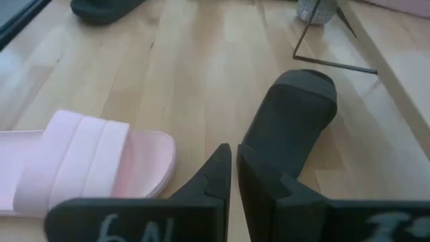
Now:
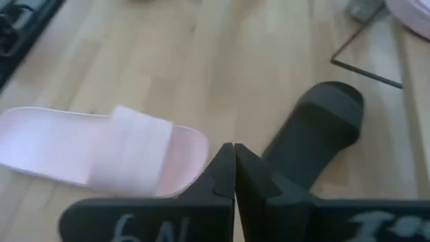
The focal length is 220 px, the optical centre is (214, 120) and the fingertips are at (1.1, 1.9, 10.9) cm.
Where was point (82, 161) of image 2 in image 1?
[13, 184]
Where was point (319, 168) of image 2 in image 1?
[304, 153]
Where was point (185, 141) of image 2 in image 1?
[149, 144]
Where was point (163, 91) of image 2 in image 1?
[123, 102]
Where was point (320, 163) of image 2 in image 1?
[305, 147]
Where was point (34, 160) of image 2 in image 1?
out of view
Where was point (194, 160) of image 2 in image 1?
[159, 163]
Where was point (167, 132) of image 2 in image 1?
[122, 132]
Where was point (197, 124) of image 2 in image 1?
[164, 127]
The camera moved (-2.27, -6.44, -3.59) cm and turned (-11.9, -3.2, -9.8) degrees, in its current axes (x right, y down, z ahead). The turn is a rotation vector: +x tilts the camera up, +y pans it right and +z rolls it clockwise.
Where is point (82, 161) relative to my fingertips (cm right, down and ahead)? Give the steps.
In image 1: (13, 184)
Lens distortion: small
Without the rotation = (13, 184) rotated by (11.9, 3.2, 9.8) degrees = (35, 104)
Shift in y = 104 − 161 = -57 px
Pixels from centre = 104 − 120 = -16 px
Depth = (focal length × move down − pixels from centre × move ahead) ÷ shift = (220 × (-6.44) − (-16) × (-3.59)) ÷ (-57) = (-1416.8 − 57.44) ÷ (-57) = -1474.24 ÷ (-57) = 25.9 cm
Right of the camera ≈ -15.7 cm
Down from the camera ≈ 4.9 cm
Offset = (right, down, depth) − fingertips = (-15.7, 4.9, 25.9) − (1.1, 1.9, 10.9) = (-16.8, 3.0, 15.0) cm
Between the fingers? no
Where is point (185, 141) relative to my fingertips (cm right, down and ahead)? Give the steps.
In image 1: (149, 144)
Lens distortion: small
Without the rotation = (149, 144) rotated by (11.9, 3.2, 9.8) degrees = (163, 88)
Shift in y = 88 − 141 = -53 px
Pixels from centre = 88 − 120 = -32 px
Depth = (focal length × move down − pixels from centre × move ahead) ÷ shift = (220 × (-6.44) − (-32) × (-3.59)) ÷ (-53) = (-1416.8 − 114.88) ÷ (-53) = -1531.68 ÷ (-53) = 28.9 cm
Right of the camera = (x − centre x) × depth ÷ focal length = (185 − 214) × 28.9 ÷ 220 = -3.8 cm
Down from the camera = (y − centre y) × depth ÷ focal length = (141 − 120) × 28.9 ÷ 220 = 2.8 cm
Offset = (right, down, depth) − fingertips = (-3.8, 2.8, 28.9) − (1.1, 1.9, 10.9) = (-4.9, 0.9, 18.0) cm
Between the fingers? no
